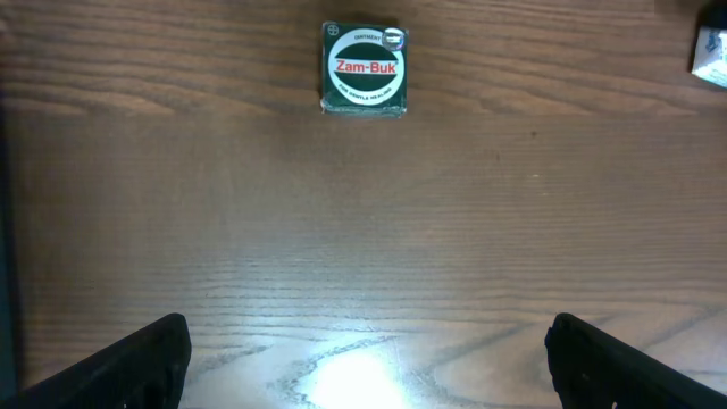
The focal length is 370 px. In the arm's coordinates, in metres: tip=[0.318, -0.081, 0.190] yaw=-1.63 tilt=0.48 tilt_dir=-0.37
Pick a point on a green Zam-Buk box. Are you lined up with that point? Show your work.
Green Zam-Buk box: at (364, 68)
Going straight down, the gripper lands at: (326, 247)
Offset right in the image ~ 0.025 m
Offset up in the image ~ 0.134 m
Image right, in the arm's axes = (cos(yaw), sin(yaw)) = (cos(-1.63), sin(-1.63)) = (-0.059, -0.998)
Image up, in the arm's axes = (-sin(yaw), cos(yaw)) = (0.998, -0.059)
Move = offset right * image right + offset up * image up = 0.025 * (-0.059, -0.998) + 0.134 * (0.998, -0.059) = (0.132, -0.033) m
Target = tip + move = (0.318, -0.081) + (0.132, -0.033) = (0.450, -0.114) m
Length of the move = sqrt(0.132**2 + (-0.033)**2) = 0.136 m
Lined up (within 0.02 m)? 0.136 >= 0.02, so no
